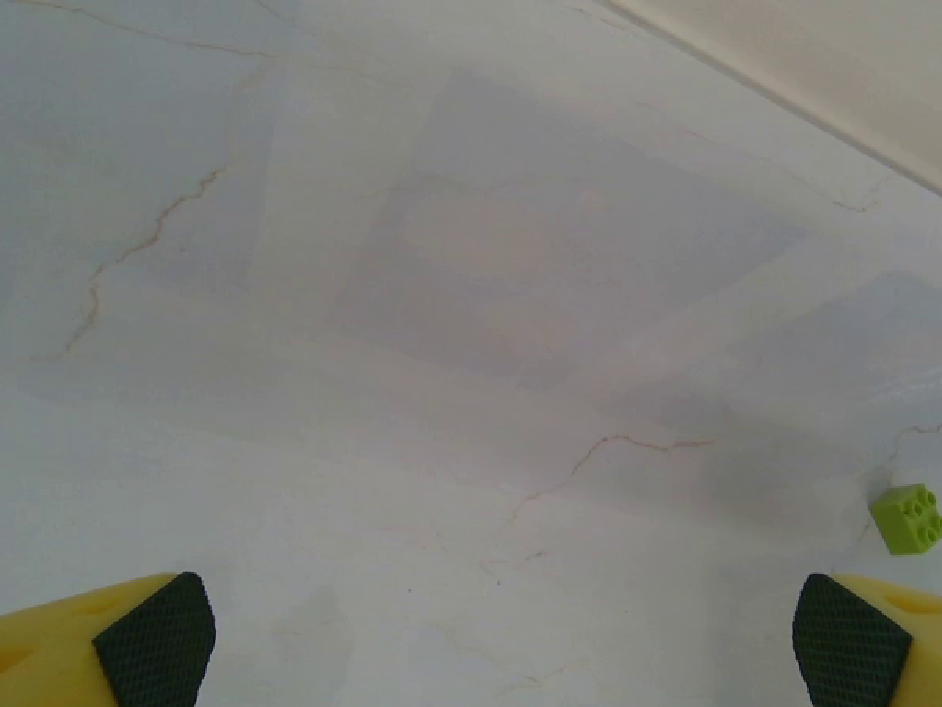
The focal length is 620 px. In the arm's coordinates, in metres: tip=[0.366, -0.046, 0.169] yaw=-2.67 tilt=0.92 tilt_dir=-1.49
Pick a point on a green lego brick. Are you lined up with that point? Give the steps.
Green lego brick: at (908, 518)
Where the gripper would land if lowered vertically: (315, 612)
Offset right in the image: about 0.329 m
Offset up in the image: about 0.049 m
Image right, in the arm's axes = (cos(yaw), sin(yaw)) = (cos(-2.67), sin(-2.67)) = (-0.891, -0.454)
Image up, in the arm's axes = (-sin(yaw), cos(yaw)) = (0.454, -0.891)
Move = offset right * image right + offset up * image up = 0.329 * (-0.891, -0.454) + 0.049 * (0.454, -0.891) = (-0.271, -0.193) m
Goal = tip + move = (0.366, -0.046) + (-0.271, -0.193) = (0.095, -0.239) m
Distance to move = sqrt((-0.271)^2 + (-0.193)^2) = 0.333 m
Lined up (within 0.02 m)? 0.333 >= 0.02, so no
